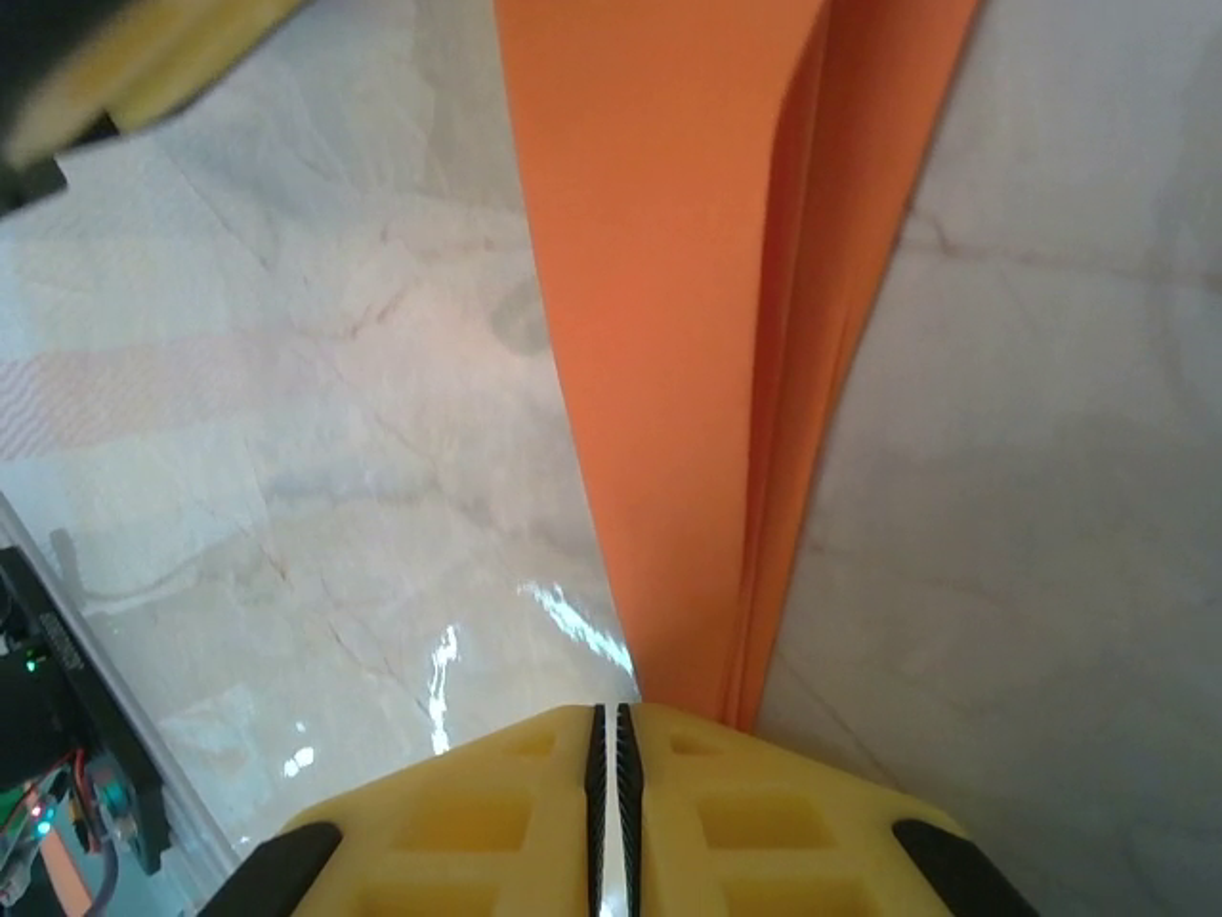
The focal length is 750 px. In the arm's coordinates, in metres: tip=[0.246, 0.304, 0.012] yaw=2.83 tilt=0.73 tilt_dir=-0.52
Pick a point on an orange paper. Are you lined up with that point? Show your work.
Orange paper: pixel (718, 151)
Spot straight below the gripper: (639, 724)
Error right in the picture ~ 0.015 m
Error up in the picture ~ 0.067 m
Picture right, in the arm's axes = (cos(yaw), sin(yaw)) = (cos(2.83), sin(2.83)) = (-0.952, 0.307)
Picture up, in the arm's axes = (-sin(yaw), cos(yaw)) = (-0.307, -0.952)
Move = error right * picture right + error up * picture up = 0.015 * (-0.952, 0.307) + 0.067 * (-0.307, -0.952) = (-0.035, -0.059) m
Target = tip + move = (0.246, 0.304) + (-0.035, -0.059) = (0.211, 0.245) m
Distance to move = sqrt((-0.035)**2 + (-0.059)**2) = 0.069 m
Lined up (within 0.02 m)? 0.069 >= 0.02, so no
